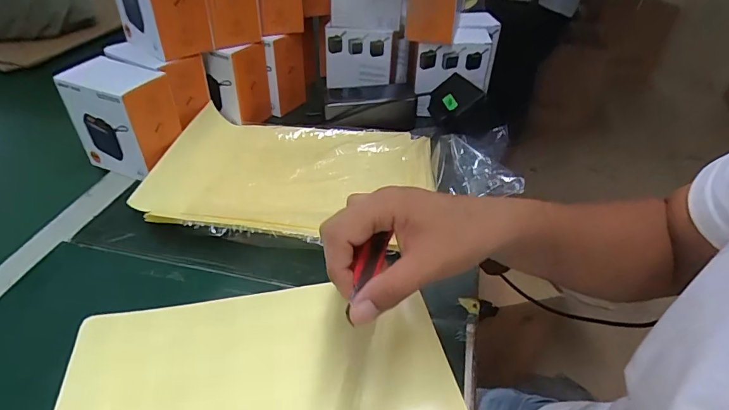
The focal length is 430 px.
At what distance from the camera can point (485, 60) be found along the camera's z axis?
1.944ft

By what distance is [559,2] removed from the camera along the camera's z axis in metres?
1.03

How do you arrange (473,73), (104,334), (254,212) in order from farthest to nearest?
(473,73)
(254,212)
(104,334)

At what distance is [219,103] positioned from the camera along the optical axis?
0.57 meters

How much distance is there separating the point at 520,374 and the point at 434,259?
41.65 inches

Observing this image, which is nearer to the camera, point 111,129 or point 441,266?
point 441,266

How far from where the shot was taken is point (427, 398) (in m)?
0.32

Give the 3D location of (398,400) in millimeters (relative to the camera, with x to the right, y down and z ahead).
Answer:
(25, 143, 314)

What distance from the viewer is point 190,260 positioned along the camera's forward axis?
1.347 ft

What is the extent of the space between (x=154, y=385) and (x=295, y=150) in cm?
30.9

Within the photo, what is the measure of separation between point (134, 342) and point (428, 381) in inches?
9.23

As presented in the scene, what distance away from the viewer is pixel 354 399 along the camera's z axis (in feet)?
1.02

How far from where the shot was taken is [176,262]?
409 mm

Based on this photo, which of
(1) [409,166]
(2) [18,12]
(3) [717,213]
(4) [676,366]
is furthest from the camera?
(2) [18,12]

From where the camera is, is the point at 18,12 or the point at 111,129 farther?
the point at 18,12

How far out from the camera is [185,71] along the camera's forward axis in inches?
20.08

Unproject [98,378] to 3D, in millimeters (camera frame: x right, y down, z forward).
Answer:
(-199, 130, 322)

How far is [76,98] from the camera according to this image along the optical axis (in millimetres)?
451

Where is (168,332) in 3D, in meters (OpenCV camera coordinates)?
(-0.163, 0.106, 0.356)

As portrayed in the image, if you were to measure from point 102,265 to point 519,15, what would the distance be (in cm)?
99.7

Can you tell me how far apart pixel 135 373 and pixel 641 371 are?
36.8cm

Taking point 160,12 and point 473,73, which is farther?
point 473,73

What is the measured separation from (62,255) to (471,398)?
0.38 m
